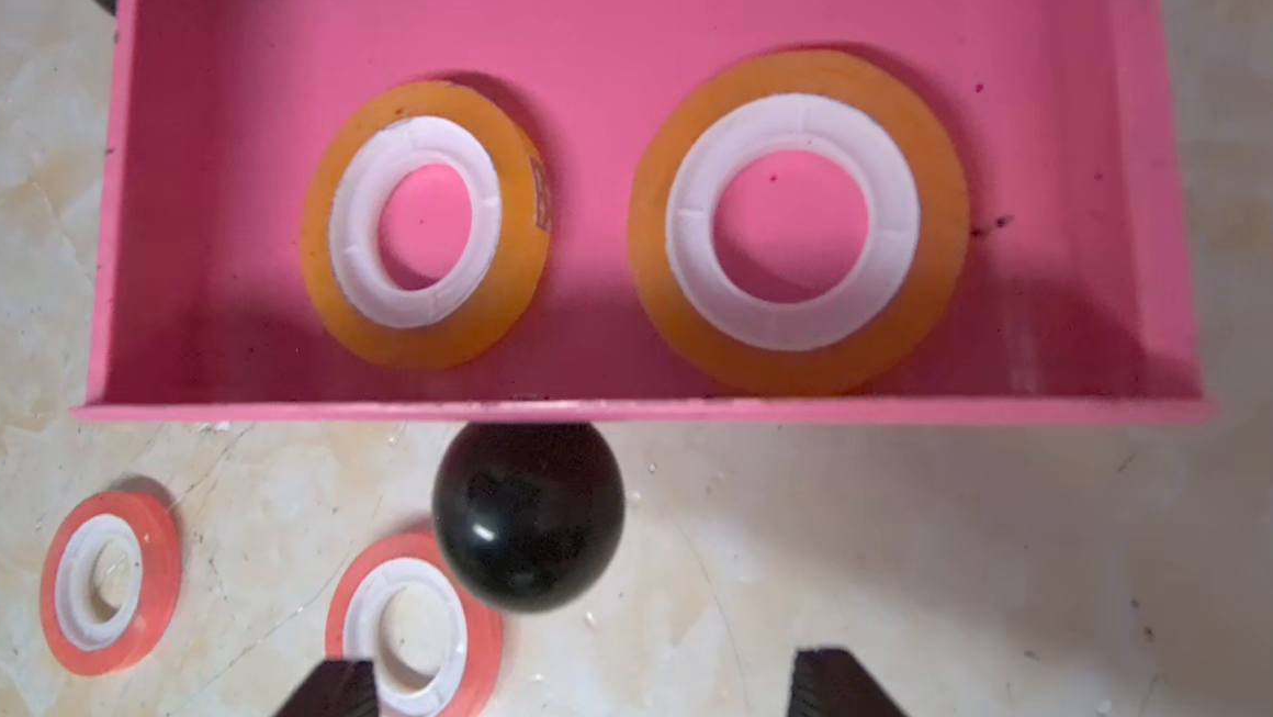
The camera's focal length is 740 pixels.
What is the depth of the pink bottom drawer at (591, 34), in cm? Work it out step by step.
Physical span ≈ 17.2 cm
Edges: (120, 34), (1161, 34)
Span in the image = 1161 - 120 = 1041 px
Distance = focal length · physical span / span in the image = 740 · 17.2 / 1041 = 12.2 cm
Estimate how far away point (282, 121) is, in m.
0.161
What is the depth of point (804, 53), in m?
0.125
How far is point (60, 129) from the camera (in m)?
0.319
